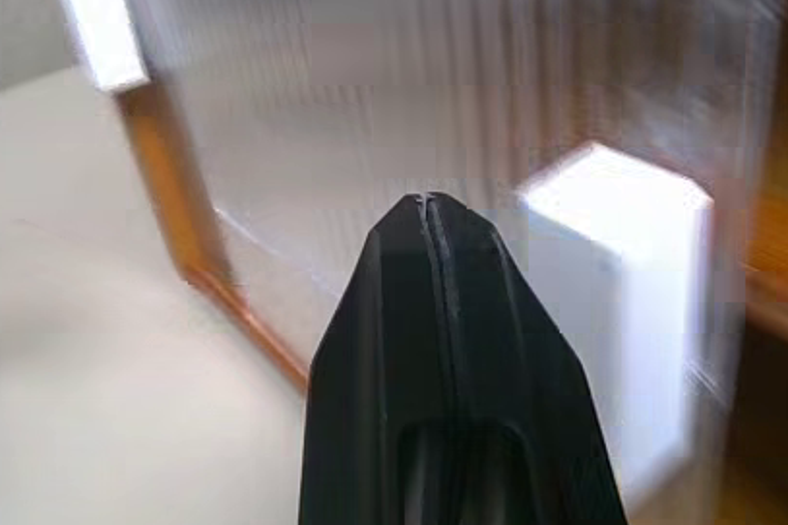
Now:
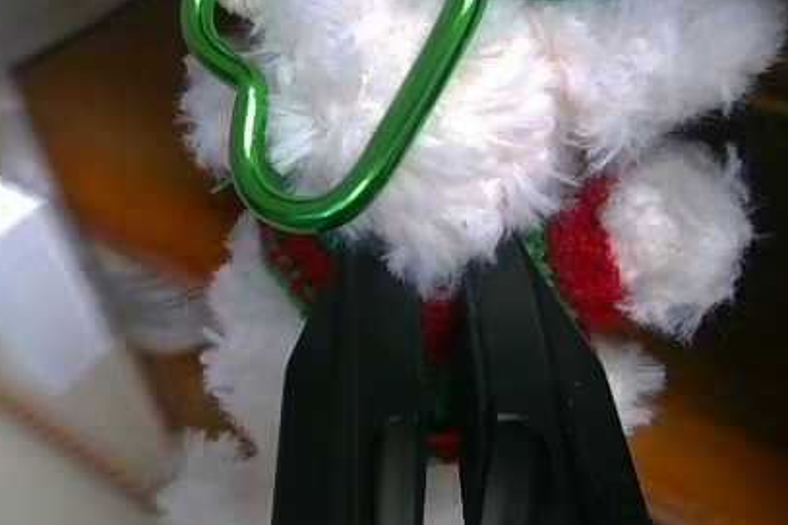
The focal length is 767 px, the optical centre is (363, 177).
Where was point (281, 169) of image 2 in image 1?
moved
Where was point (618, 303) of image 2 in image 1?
on the gripper
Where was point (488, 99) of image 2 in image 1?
out of view
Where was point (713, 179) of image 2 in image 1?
out of view
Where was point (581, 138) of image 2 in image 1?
out of view
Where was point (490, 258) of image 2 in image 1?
moved
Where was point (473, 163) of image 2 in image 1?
out of view
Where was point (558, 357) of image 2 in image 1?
on the gripper
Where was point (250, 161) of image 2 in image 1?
moved
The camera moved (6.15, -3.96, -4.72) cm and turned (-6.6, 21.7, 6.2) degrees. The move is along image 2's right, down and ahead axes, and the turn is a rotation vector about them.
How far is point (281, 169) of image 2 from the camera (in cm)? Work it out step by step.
Match in image 1: it moved, so can't triangulate
Depth by eye: about 9.0 cm
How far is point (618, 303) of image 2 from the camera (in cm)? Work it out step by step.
Match in image 1: it moves with the camera, so can't triangulate
Depth by eye: about 10.8 cm
